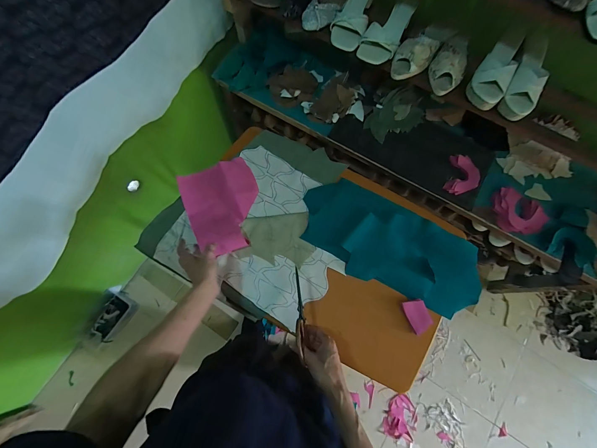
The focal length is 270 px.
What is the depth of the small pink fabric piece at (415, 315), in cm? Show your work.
Endpoints: (406, 301), (423, 333)
Physical size ≈ 9.3 cm
Apparent size = √((423 - 406)² + (333 - 301)²) = 36 px
Distance from the camera = focal length · physical size / apparent size = 270 · 9.3 / 36 = 69.8 cm
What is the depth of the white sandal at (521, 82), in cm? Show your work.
Endpoints: (545, 35), (510, 121)
Physical size ≈ 23.5 cm
Apparent size = √((545 - 510)² + (121 - 35)²) = 93 px
Distance from the camera = focal length · physical size / apparent size = 270 · 23.5 / 93 = 68.2 cm
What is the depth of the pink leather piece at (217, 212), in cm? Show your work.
Endpoints: (210, 167), (239, 249)
Physical size ≈ 24.1 cm
Apparent size = √((239 - 210)² + (249 - 167)²) = 87 px
Distance from the camera = focal length · physical size / apparent size = 270 · 24.1 / 87 = 74.8 cm
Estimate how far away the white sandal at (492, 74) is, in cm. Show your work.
Endpoints: (520, 29), (476, 108)
Physical size ≈ 22.8 cm
Apparent size = √((520 - 476)² + (108 - 29)²) = 90 px
Distance from the camera = focal length · physical size / apparent size = 270 · 22.8 / 90 = 68.4 cm
